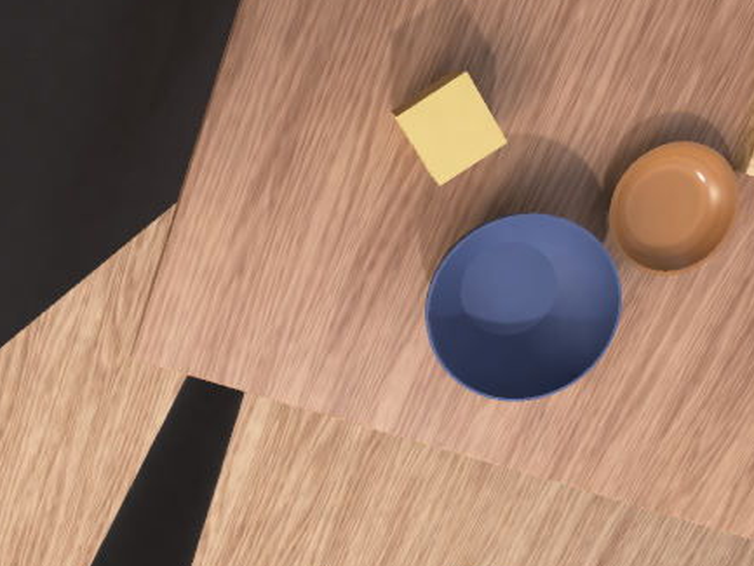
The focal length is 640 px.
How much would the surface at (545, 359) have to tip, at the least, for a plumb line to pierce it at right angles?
53°
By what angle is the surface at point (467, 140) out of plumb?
90°
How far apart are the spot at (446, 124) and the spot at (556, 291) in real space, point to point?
14.4 centimeters
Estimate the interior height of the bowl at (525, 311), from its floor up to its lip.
3.9 centimeters
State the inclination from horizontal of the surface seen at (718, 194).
42°
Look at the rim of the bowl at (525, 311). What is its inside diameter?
11.5 centimeters
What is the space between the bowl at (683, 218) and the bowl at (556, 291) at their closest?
1.7 centimeters
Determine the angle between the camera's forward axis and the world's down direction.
19°
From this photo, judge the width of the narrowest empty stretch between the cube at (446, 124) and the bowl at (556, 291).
3.3 centimeters
